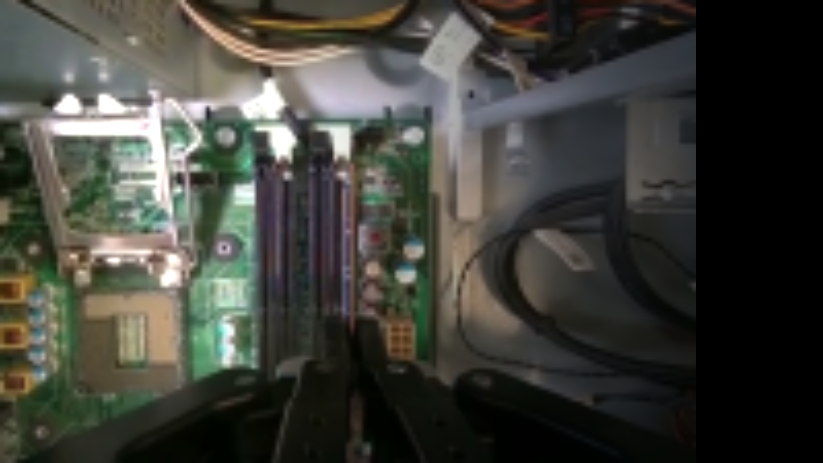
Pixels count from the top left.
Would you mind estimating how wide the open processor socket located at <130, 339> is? To fit around the open processor socket located at <130, 339>, the fingers should spread 3.8 cm.
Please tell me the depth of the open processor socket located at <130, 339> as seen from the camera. Along the camera's viewing axis, the open processor socket located at <130, 339> is 19.3 cm out.
